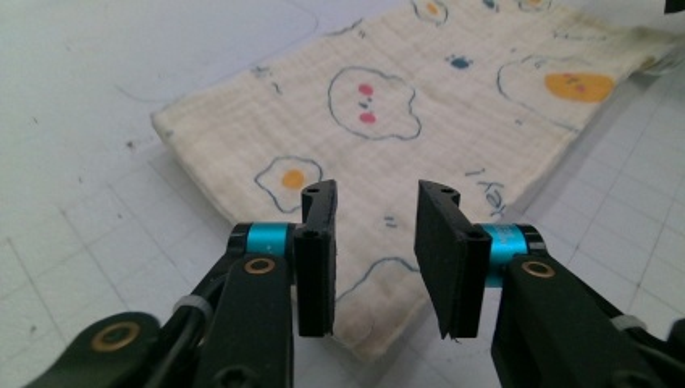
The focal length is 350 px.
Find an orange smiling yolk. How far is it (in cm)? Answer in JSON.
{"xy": [577, 86], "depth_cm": 19.5}
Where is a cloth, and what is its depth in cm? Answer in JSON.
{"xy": [448, 94], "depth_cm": 19.2}
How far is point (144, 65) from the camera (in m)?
0.213
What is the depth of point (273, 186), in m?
0.143
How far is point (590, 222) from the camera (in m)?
0.151
